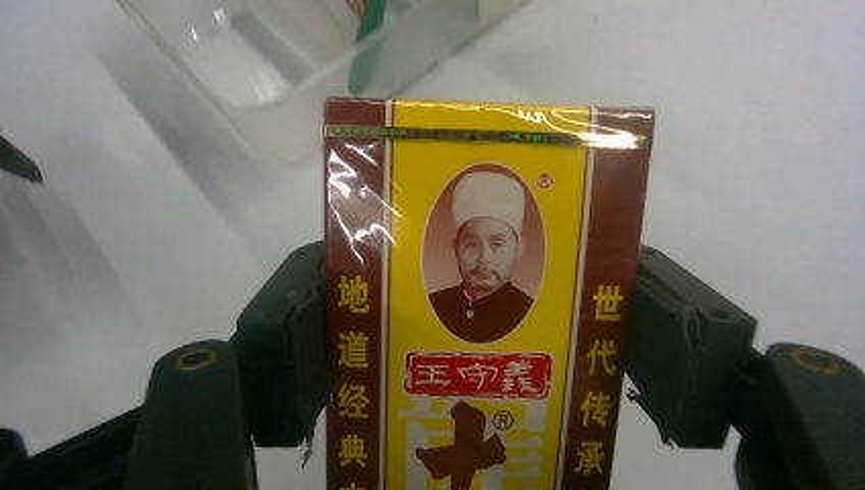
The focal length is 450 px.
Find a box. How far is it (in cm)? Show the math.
Location: (484, 194)
Opposite edges: (329, 294), (629, 294)
Size in pixels = 629 - 329 = 300 px
True size: about 5.4 cm
Distance = focal length * true size / size in pixels = 450 * 5.4 / 300 = 8.1 cm
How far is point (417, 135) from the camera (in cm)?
7.5
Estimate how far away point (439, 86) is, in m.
0.243
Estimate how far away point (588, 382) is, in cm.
8.2
